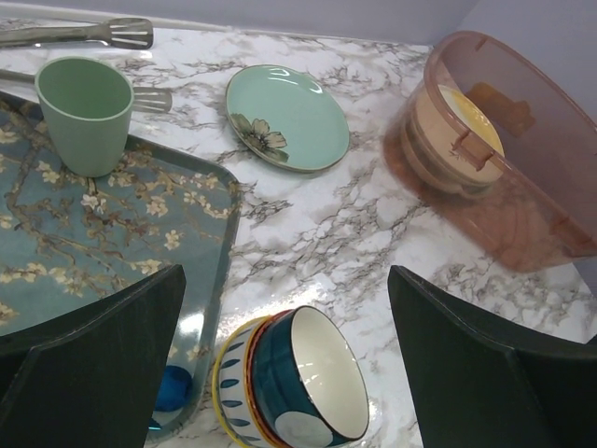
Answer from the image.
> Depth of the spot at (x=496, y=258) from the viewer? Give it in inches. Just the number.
24.8
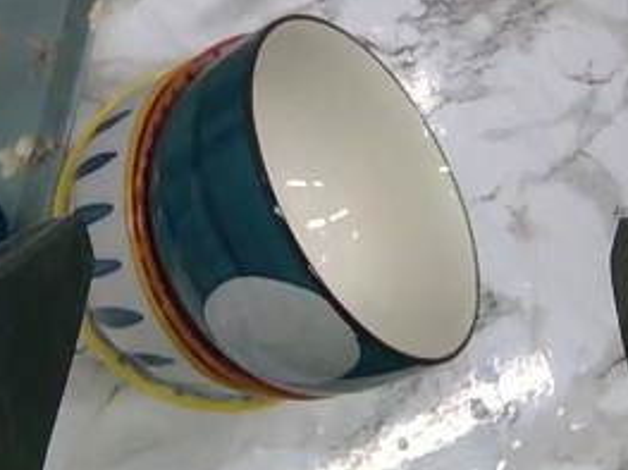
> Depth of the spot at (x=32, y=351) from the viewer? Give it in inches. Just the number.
5.2
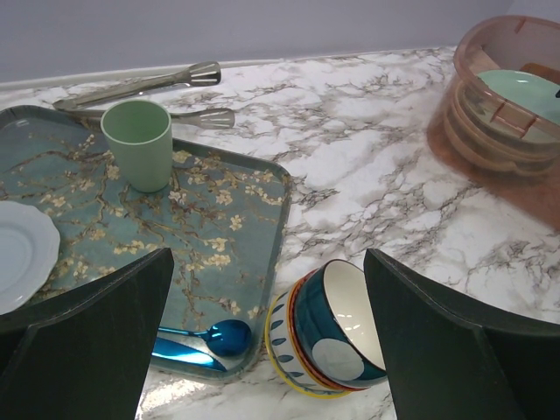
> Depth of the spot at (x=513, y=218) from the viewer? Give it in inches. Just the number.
21.7
